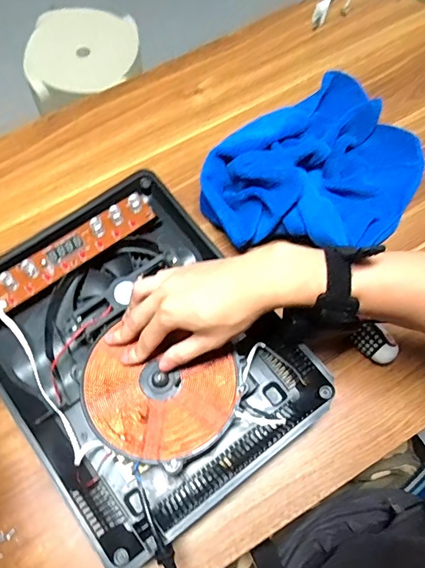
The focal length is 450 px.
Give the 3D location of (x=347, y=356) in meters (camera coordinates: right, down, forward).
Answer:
(0.155, 0.084, 0.510)

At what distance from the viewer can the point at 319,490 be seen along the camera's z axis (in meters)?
0.446

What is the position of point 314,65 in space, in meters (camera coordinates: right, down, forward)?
(0.151, -0.316, 0.720)

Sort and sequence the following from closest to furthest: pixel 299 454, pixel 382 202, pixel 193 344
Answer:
pixel 193 344 < pixel 299 454 < pixel 382 202

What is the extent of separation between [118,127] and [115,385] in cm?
38.4

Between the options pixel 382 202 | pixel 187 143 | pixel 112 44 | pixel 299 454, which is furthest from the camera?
pixel 112 44

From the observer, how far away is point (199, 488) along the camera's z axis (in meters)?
0.433

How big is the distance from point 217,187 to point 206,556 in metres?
0.401

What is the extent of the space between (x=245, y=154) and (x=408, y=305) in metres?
0.267

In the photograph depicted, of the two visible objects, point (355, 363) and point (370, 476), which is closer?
point (355, 363)

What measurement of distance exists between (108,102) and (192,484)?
0.530 metres

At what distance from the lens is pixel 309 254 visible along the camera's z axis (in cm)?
38.3

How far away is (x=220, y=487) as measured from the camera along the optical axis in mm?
437

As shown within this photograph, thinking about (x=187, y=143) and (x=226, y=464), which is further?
(x=187, y=143)

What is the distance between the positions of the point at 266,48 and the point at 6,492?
685 millimetres

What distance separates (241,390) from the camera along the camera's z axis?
43.8 cm

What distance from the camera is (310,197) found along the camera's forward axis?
0.526m

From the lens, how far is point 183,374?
0.444m

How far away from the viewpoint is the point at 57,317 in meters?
0.487

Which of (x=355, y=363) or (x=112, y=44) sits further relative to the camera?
(x=112, y=44)

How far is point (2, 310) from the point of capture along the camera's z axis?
1.538 feet

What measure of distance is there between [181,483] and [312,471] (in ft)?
0.453

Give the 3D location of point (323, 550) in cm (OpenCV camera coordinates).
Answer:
(13.6, 32.3, 51.1)
